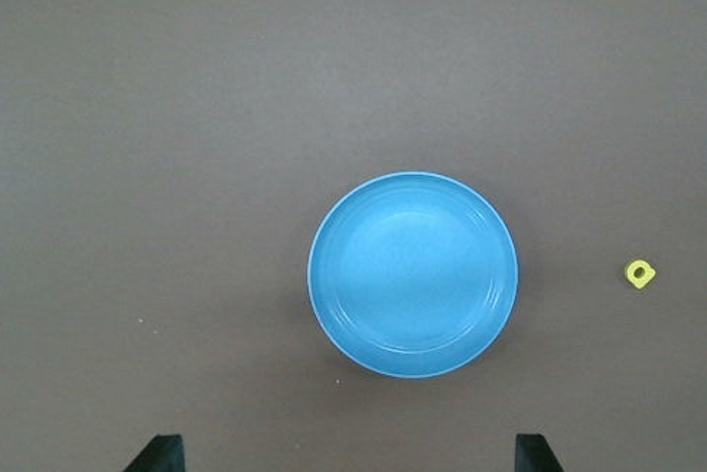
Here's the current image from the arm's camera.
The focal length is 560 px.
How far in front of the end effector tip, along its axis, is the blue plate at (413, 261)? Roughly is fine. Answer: Along the tool axis, the blue plate at (413, 261) sits beyond the tool tip by 15 in.
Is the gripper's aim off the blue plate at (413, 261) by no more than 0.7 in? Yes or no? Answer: No.
